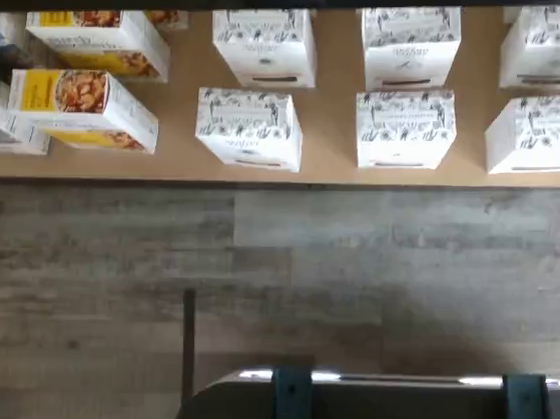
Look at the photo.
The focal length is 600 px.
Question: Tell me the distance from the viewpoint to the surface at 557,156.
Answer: Roughly 77.4 cm.

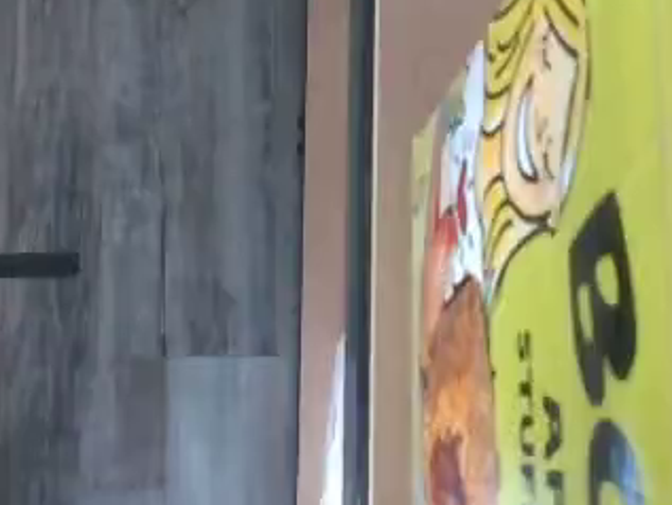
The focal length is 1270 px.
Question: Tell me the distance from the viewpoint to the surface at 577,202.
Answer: Roughly 14.6 cm.

